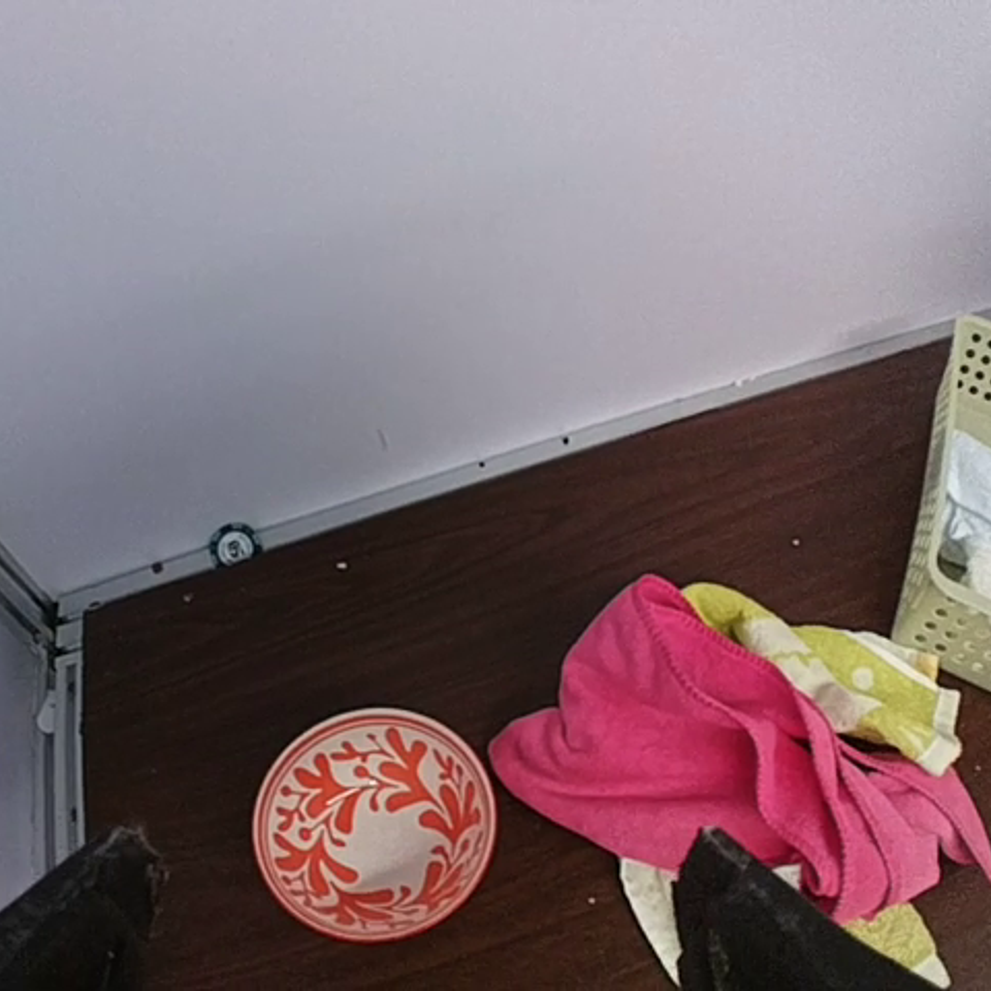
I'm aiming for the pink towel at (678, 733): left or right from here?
The pink towel at (678, 733)? right.

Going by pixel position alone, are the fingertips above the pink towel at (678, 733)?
No.

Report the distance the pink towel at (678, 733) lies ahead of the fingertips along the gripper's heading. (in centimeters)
That'd be 15.6 cm.

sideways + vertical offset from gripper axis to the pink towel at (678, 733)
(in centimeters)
It's 11.9 cm to the right and 11.8 cm down in the gripper's frame.

